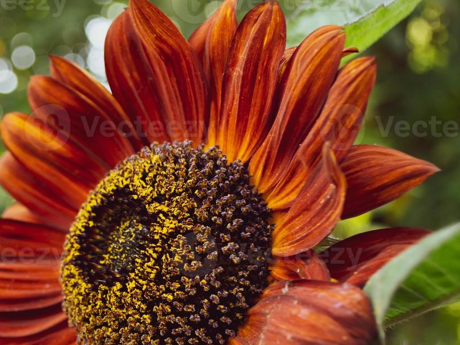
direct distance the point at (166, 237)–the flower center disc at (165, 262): 0.007 meters.
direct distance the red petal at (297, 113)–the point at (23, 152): 0.101 meters.
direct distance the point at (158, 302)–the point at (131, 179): 0.040 meters.
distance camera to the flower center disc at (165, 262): 0.268 meters.
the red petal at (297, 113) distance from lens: 0.240 meters.
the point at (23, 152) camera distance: 0.312 meters.
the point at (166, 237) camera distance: 0.271 meters.
